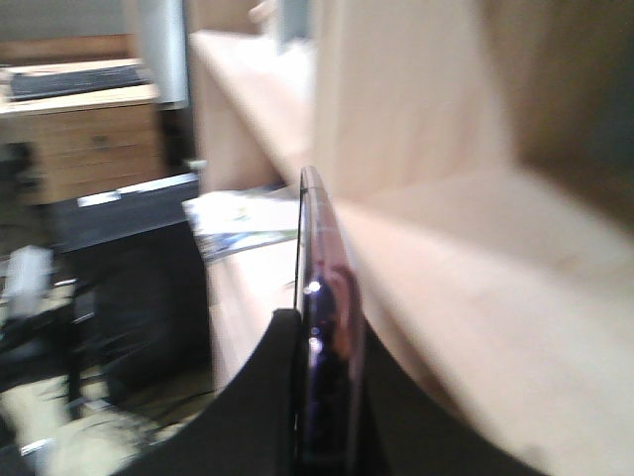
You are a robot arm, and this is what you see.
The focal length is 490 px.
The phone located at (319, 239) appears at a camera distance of 10.0 cm.
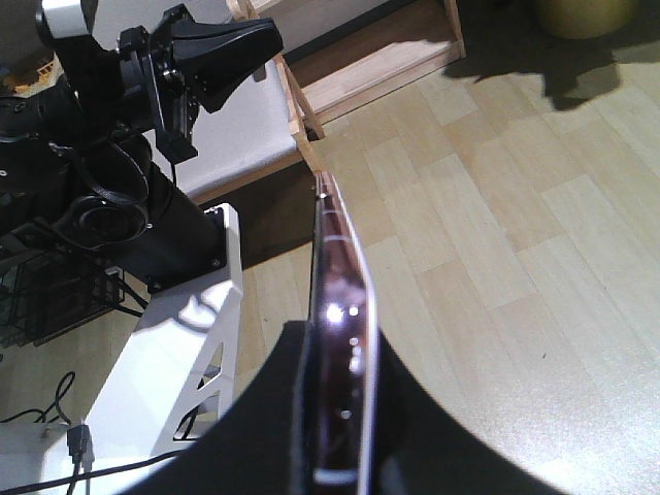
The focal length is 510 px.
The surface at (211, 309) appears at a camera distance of 54.9 cm.
